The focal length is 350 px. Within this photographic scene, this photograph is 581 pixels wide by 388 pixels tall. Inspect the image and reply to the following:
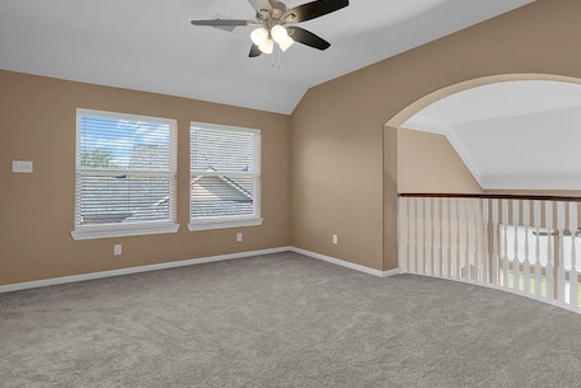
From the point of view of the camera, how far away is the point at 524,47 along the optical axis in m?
2.90

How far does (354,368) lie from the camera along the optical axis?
2167 mm

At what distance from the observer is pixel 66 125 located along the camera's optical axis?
4.04 metres

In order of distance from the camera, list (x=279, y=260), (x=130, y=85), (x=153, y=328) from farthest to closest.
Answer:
(x=279, y=260), (x=130, y=85), (x=153, y=328)

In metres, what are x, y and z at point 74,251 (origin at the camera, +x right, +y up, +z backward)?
(-2.51, -0.66, -4.10)

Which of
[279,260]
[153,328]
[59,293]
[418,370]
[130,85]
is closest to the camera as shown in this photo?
[418,370]

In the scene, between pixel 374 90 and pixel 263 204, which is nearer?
pixel 374 90

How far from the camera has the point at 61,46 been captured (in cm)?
363

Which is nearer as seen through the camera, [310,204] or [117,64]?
[117,64]

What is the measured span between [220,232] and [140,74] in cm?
236

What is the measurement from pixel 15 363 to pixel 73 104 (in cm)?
289

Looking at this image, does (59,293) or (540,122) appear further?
(540,122)

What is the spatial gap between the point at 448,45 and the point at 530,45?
2.56 ft

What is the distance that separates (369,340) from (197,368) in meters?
1.21

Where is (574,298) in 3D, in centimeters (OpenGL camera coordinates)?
(245, -90, -300)

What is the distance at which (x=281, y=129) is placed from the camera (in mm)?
5740

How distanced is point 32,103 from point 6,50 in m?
0.56

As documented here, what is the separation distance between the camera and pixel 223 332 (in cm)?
270

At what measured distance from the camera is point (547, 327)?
2.74m

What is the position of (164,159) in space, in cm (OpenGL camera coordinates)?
(-169, 47, -473)

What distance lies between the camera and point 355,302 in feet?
11.0

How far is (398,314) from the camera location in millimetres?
3035

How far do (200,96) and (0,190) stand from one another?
2.51 meters
